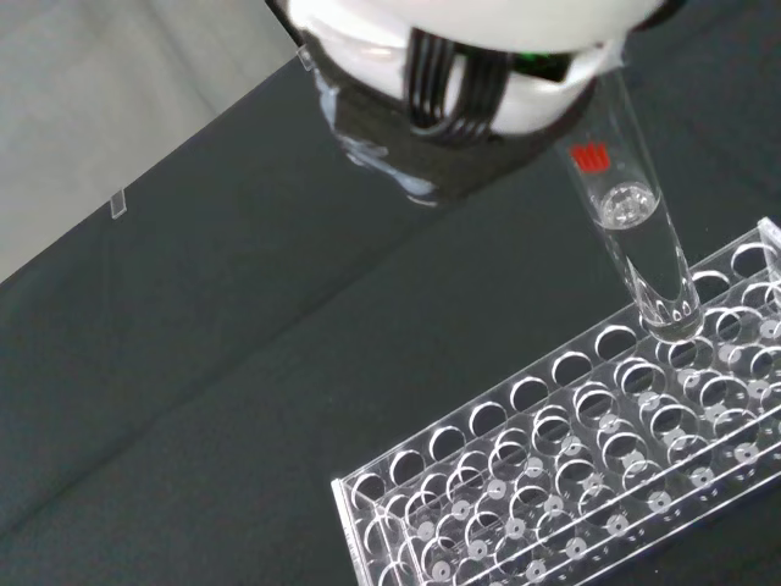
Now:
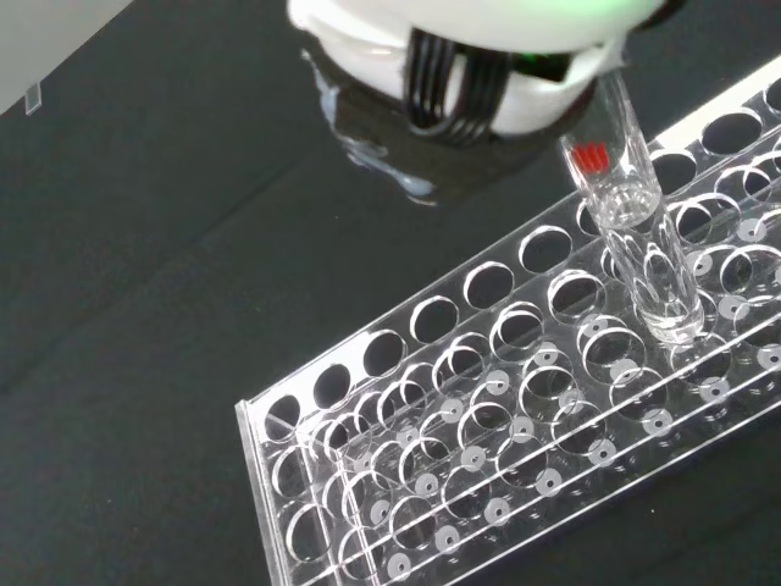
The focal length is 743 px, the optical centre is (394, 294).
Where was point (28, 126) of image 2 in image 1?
[115, 231]
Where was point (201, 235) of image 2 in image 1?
[278, 334]
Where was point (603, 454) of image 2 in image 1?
[618, 527]
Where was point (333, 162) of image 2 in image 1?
[391, 277]
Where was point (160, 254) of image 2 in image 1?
[242, 349]
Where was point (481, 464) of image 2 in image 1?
[522, 533]
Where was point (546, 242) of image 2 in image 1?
[572, 362]
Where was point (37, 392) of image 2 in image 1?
[136, 466]
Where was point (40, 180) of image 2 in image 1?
[131, 280]
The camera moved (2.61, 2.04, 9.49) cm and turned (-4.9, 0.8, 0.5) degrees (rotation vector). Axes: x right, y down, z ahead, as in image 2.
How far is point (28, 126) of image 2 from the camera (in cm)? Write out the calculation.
Match in image 1: (115, 231)
Lens distortion: small
Corrected for the turn = (115, 231) rotated by (4.9, -0.8, -0.5) degrees = (99, 168)
Shift in x = 99 - 28 = 71 px
Pixels from centre = 99 - 394 = -295 px
Depth = (focal length × move right - pixels from centre × move ahead) / shift = (743 × 2.61 - (-295) × 9.49) / 71 = (1939.23 - (-2799.55)) / 71 = 4738.78 / 71 = 66.7 cm
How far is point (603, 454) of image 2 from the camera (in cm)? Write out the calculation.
Match in image 1: (618, 527)
Lens distortion: small
Corrected for the turn = (618, 527) rotated by (4.9, -0.8, -0.5) degrees = (604, 456)
Shift in y = 456 - 454 = 2 px, too small to triangulate
Estimated depth ≈ 28.6 cm
